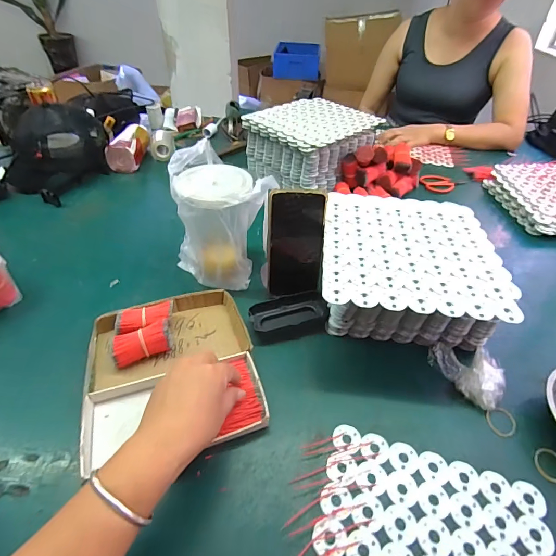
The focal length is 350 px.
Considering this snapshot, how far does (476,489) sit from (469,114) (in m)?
1.119

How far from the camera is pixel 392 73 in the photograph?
111.2cm

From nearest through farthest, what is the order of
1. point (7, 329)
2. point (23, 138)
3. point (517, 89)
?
point (7, 329), point (23, 138), point (517, 89)

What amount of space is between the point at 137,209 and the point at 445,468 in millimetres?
676

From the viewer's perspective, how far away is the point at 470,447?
391 millimetres

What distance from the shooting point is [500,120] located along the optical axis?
0.966 metres

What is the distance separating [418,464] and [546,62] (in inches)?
54.01

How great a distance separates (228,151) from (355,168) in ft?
1.254

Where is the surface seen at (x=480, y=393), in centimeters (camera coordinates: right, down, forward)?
(24.2, 13.7, 41.9)

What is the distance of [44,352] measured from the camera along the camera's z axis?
46.0 cm

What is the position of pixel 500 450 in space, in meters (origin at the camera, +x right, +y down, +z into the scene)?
(0.243, 0.188, 0.387)

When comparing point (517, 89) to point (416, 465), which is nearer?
point (416, 465)

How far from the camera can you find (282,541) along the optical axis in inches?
12.88

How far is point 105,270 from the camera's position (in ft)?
1.927

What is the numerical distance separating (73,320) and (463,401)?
521 millimetres

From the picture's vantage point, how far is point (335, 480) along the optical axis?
0.364m

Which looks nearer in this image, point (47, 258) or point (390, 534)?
point (390, 534)

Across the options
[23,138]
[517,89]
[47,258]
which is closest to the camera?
[47,258]

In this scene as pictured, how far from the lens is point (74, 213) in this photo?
27.89 inches

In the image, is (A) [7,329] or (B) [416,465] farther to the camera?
(A) [7,329]

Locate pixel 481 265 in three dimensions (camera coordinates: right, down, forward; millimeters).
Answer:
(253, -16, 430)

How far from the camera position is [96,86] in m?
2.246

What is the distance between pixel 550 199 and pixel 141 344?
0.812 m
